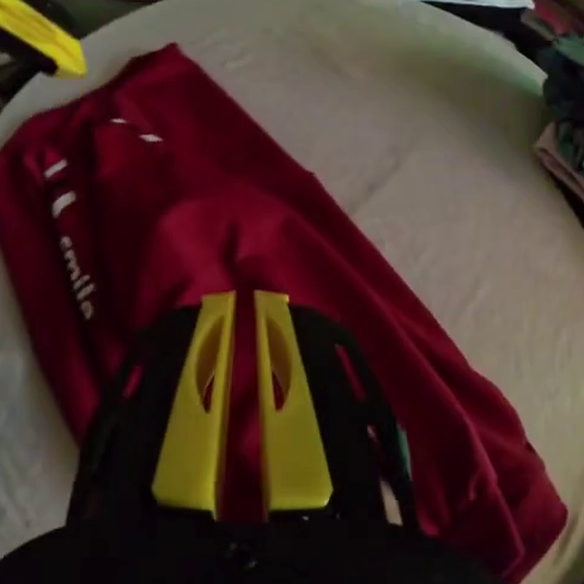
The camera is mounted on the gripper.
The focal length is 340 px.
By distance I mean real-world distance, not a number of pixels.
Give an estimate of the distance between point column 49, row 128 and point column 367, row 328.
The distance is about 36.8 centimetres.
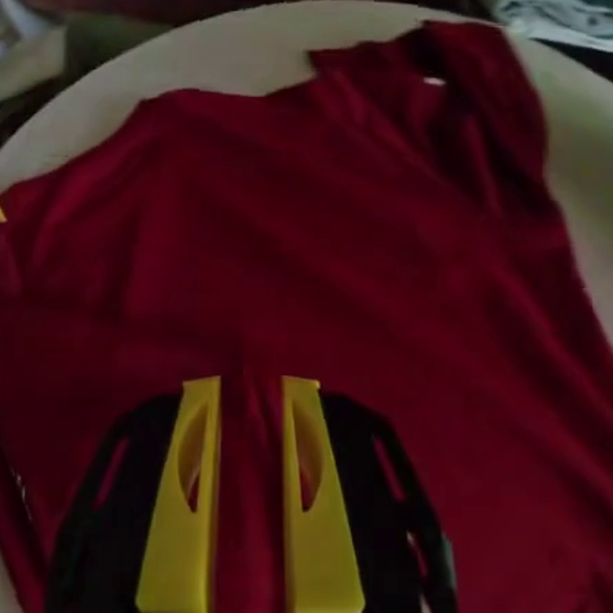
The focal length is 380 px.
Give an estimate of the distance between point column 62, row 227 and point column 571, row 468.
The distance is about 37.1 centimetres.
